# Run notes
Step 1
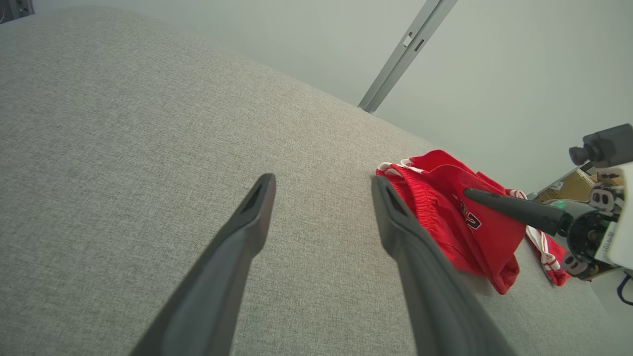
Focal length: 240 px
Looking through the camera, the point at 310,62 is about 683 millimetres away.
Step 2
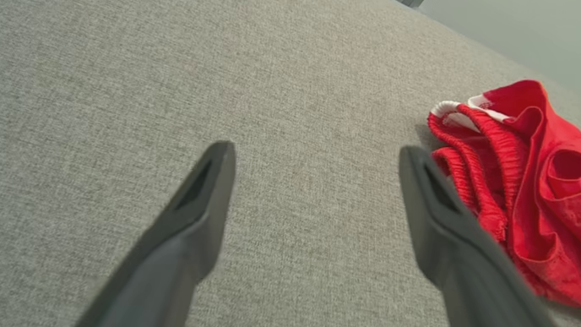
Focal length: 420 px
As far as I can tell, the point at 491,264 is 76 millimetres from the camera.
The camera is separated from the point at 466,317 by 72 millimetres.
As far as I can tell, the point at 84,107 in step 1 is 202 millimetres from the camera.
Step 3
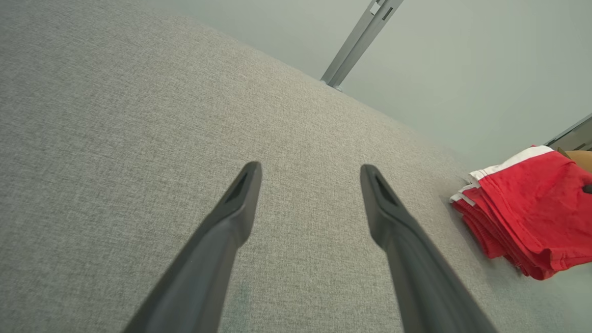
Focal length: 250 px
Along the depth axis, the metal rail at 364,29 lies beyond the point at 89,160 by 477 millimetres.
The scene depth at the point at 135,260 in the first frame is 155 millimetres.
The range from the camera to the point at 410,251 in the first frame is 75 millimetres.
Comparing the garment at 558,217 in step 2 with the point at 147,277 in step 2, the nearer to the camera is the point at 147,277 in step 2.
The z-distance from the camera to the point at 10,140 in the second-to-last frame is 166 millimetres.
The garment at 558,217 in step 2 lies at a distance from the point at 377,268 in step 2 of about 111 millimetres.
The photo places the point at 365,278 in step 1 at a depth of 220 millimetres.
